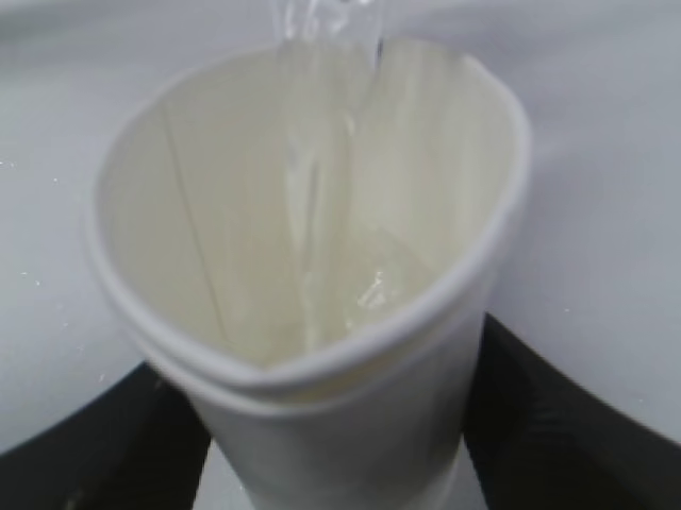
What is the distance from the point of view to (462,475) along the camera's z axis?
5.72 inches

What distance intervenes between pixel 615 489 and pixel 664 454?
0.013 m

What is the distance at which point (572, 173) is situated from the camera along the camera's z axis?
23.8 centimetres

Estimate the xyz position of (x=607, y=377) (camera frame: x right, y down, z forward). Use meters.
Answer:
(0.084, 0.045, 0.168)

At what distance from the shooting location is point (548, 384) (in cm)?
8.7

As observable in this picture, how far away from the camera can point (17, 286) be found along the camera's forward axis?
0.205 meters

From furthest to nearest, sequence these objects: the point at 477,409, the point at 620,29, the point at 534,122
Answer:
the point at 620,29 > the point at 534,122 > the point at 477,409

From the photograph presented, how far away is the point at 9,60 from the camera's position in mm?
339

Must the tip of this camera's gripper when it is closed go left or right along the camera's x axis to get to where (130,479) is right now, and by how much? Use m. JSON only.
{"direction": "left", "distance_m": 0.027}

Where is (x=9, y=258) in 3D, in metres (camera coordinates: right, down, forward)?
(-0.137, 0.009, 0.215)

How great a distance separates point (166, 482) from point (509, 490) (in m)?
0.058

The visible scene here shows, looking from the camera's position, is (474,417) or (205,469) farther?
(205,469)

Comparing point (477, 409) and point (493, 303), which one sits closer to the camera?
point (477, 409)

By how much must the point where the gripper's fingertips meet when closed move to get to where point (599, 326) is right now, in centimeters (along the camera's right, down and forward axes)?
(9.0, 0.6, 6.1)

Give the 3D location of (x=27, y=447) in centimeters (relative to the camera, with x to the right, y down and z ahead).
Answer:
(-4.2, 2.8, 6.9)

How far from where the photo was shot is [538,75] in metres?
0.299

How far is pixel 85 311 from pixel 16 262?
4.5cm

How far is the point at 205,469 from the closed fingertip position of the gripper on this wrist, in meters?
0.066

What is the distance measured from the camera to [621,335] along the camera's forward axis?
179 mm

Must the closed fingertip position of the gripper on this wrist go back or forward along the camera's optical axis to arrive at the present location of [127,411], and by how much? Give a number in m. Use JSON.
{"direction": "back", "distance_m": 0.043}

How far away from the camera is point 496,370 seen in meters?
0.096

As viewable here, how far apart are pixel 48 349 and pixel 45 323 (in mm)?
12

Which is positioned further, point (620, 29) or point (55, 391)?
point (620, 29)

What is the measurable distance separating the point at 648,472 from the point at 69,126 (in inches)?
11.73

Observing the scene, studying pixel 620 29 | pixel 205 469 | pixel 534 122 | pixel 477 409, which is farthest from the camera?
pixel 620 29

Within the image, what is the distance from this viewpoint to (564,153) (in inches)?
9.79

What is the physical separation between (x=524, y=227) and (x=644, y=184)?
63 mm
